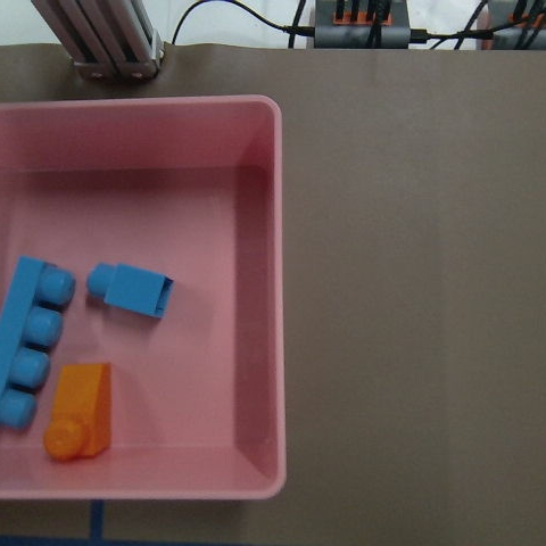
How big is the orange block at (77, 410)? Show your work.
Actual size ≈ 6.5 cm
Edges: (77, 364), (77, 456)
Size in pixels = 456 − 364 = 92 px
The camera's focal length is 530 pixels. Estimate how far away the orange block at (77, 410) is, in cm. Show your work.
Depth = focal length × actual size ÷ size in pixels = 530 × 6.5 ÷ 92 = 37.4 cm
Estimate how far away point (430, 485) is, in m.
0.39
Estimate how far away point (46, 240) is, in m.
0.42
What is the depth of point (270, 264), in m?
0.39
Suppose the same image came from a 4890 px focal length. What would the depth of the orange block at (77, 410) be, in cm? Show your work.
Depth = focal length × actual size ÷ size in pixels = 4890 × 6.5 ÷ 92 = 345.5 cm
